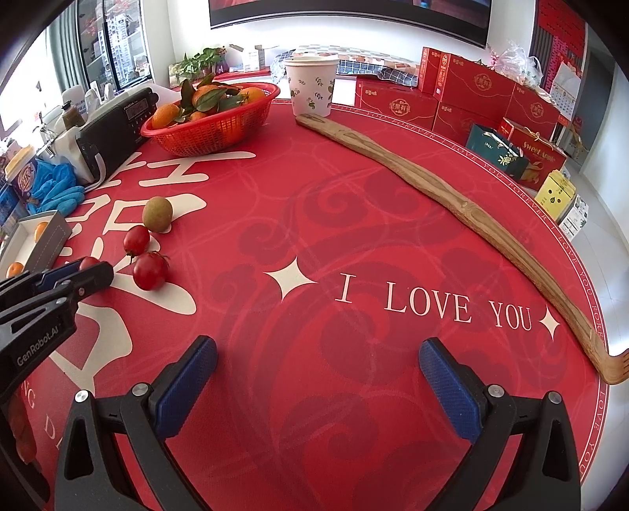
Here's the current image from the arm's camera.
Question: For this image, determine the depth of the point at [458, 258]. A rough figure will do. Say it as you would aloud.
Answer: One hundred forty-six millimetres.

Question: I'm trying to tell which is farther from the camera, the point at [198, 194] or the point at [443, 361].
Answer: The point at [198, 194].

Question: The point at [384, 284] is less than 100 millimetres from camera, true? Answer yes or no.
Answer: No.

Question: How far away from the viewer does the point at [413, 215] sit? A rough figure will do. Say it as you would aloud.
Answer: One hundred sixty-eight millimetres.

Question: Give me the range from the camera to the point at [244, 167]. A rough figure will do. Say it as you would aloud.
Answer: Two hundred four millimetres.

